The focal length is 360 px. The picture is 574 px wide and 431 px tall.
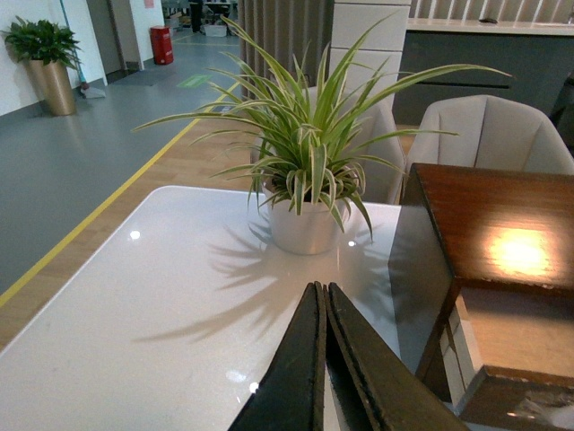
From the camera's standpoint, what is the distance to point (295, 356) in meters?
0.070

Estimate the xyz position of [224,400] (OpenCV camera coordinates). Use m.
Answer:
(-0.078, 0.227, 0.449)

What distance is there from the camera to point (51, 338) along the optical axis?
52.3 centimetres

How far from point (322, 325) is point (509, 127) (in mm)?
1199

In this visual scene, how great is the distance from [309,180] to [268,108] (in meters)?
0.131

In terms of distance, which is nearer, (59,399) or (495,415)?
(495,415)

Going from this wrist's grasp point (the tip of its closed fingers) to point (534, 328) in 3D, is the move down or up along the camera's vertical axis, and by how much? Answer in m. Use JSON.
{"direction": "down", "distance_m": 0.098}

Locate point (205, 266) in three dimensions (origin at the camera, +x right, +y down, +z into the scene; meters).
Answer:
(-0.149, 0.084, 0.663)

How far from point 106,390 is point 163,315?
5.17 inches

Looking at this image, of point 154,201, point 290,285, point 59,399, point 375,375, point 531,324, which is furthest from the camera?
point 154,201

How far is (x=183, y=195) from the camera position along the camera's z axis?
34.68 inches

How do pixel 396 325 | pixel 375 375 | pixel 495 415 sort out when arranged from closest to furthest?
pixel 375 375
pixel 495 415
pixel 396 325

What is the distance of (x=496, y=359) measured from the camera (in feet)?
1.174

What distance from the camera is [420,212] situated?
47.7cm

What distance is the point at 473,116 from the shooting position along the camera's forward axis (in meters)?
1.070

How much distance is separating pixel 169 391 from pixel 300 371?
46.4cm

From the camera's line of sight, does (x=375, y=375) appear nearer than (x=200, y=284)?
Yes

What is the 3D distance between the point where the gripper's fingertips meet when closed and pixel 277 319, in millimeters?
481

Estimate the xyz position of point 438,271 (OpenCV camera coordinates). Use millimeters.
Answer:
(162, 55, 381)

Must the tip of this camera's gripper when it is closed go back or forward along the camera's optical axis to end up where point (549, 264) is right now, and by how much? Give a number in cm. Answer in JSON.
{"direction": "forward", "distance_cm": 25.4}

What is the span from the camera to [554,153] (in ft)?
3.124

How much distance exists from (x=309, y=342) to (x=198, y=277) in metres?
0.593

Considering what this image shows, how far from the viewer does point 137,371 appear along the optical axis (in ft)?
1.582

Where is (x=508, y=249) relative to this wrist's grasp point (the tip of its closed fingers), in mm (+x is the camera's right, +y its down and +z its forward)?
(226, 9, 274)

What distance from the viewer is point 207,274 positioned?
64.7 centimetres

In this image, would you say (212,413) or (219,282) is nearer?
(212,413)

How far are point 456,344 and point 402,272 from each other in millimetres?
214
